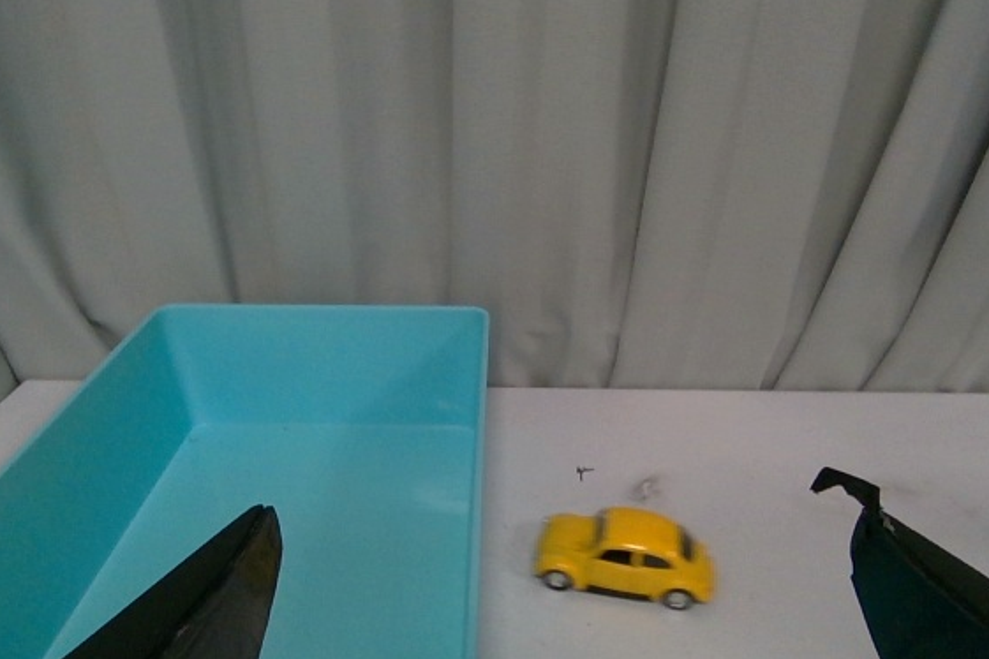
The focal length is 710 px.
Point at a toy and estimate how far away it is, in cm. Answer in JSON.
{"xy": [635, 554], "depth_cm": 40.7}
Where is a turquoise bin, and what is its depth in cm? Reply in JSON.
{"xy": [334, 414], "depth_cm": 54.7}
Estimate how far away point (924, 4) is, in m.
0.434
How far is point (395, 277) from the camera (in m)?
0.538
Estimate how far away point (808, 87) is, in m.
0.448
